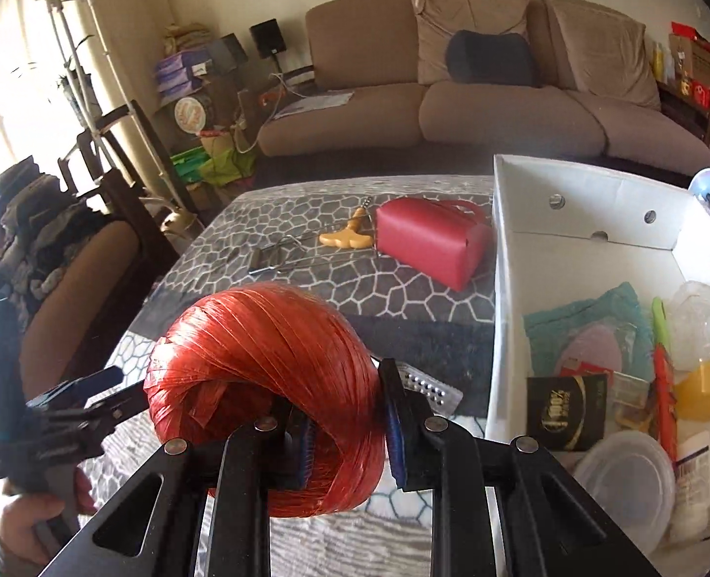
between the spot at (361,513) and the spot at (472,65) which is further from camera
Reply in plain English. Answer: Of the spot at (361,513) and the spot at (472,65), the one sitting further away is the spot at (472,65).
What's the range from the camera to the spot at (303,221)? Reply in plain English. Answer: In this image, the depth of the spot at (303,221) is roughly 0.464 meters.
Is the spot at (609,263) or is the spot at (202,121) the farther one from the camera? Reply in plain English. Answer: Measured from the camera, the farther of the spot at (609,263) and the spot at (202,121) is the spot at (202,121).
